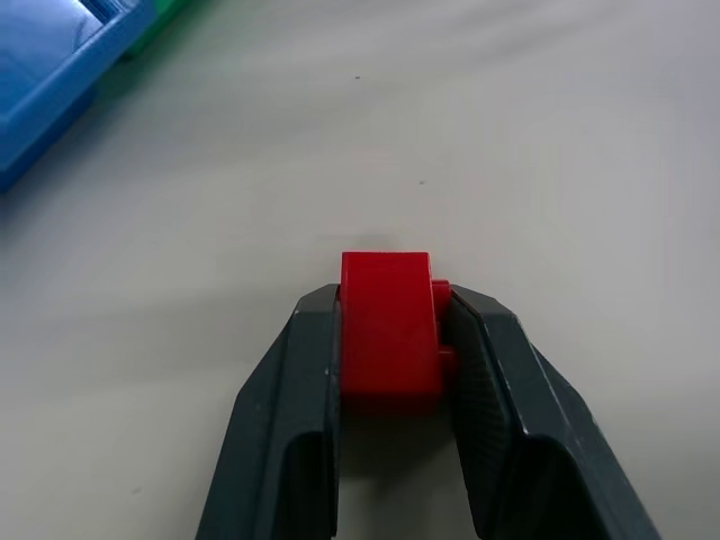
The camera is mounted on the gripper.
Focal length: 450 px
(1) which one is more distant the surface at (352,275) or the surface at (416,205)
1. the surface at (352,275)
2. the surface at (416,205)
Solution: 2
(2) From where this photo was taken, how far away is the surface at (327,518)?
1. 7 centimeters
2. 15 centimeters
3. 10 centimeters
Solution: 1
(3) camera to the surface at (528,344) distance pls
1. 4 centimeters
2. 7 centimeters
3. 2 centimeters
Solution: 2
(4) If you measured straight from the surface at (352,275) to the surface at (336,305) with a ruler, what would you get, in cm? A rough figure will do.
Solution: 1 centimeter
(5) distance camera the surface at (365,257)
1. 6 centimeters
2. 9 centimeters
Solution: 2
(6) Can you tell how far the surface at (336,305) is from the camera?
1. 8 centimeters
2. 5 centimeters
Solution: 1
(7) Compute the depth of the surface at (433,309) in camera coordinates.
1. 5 centimeters
2. 3 centimeters
3. 9 centimeters
Solution: 3
(8) How far apart, point to point, are the surface at (365,257) and the surface at (416,205)?
1. 4 centimeters
2. 2 centimeters
Solution: 1
